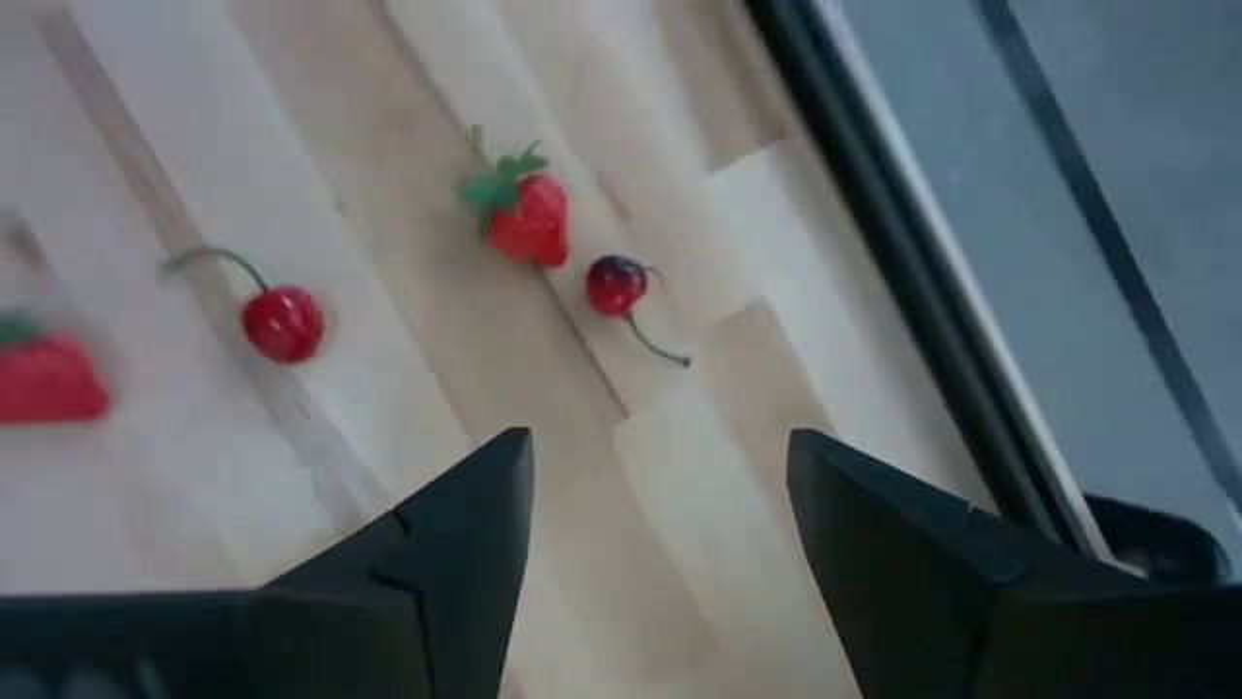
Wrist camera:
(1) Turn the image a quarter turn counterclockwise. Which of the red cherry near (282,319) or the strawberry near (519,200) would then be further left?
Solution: The strawberry
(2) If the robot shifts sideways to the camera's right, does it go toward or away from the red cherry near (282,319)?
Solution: Away from
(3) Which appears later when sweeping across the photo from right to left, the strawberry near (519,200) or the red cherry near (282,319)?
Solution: The red cherry
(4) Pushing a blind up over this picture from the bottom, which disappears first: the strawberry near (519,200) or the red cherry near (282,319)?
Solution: The red cherry
